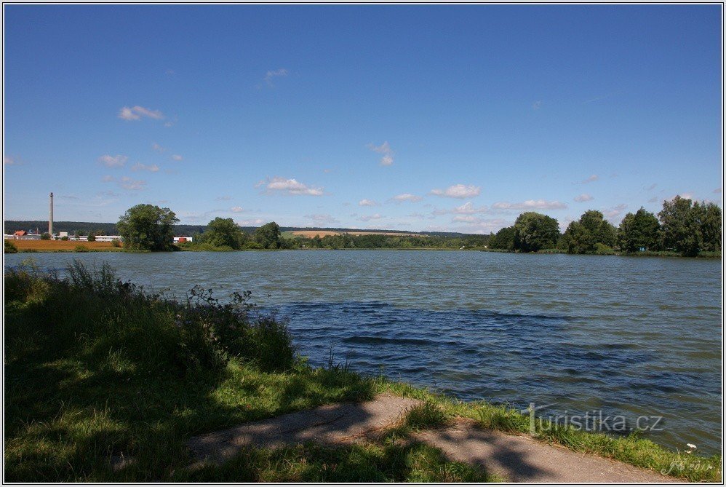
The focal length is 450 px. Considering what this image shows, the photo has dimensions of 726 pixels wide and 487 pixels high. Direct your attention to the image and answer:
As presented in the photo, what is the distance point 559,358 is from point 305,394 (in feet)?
25.4

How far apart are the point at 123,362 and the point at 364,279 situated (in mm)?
29284

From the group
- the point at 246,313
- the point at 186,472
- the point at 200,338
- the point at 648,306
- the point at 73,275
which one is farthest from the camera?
the point at 648,306

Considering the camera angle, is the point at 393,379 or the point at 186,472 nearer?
the point at 186,472

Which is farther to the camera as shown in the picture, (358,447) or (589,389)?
(589,389)

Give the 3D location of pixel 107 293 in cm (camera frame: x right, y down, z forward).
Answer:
(-566, 111, 1007)

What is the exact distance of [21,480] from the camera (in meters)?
3.57

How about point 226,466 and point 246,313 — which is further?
point 246,313

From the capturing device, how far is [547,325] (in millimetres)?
15930

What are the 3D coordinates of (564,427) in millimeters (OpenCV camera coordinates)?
(2208, 2013, 4973)

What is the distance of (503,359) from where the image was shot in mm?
10891

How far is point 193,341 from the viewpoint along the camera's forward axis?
6488 mm

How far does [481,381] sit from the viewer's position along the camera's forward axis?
9172 millimetres

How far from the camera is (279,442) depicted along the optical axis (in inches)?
171

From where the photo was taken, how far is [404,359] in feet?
35.3

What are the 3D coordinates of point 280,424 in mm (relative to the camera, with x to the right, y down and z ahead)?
(-882, 1927, 4855)

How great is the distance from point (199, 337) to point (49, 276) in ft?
29.4

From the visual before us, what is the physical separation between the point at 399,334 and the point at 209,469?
10.3m

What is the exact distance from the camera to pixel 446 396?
24.4 ft

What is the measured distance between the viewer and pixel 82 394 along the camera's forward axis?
5.26 m

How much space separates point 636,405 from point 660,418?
2.00 ft

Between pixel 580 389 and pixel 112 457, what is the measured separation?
26.5 ft

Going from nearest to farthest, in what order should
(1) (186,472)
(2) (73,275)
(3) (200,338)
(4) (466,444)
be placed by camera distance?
(1) (186,472) < (4) (466,444) < (3) (200,338) < (2) (73,275)
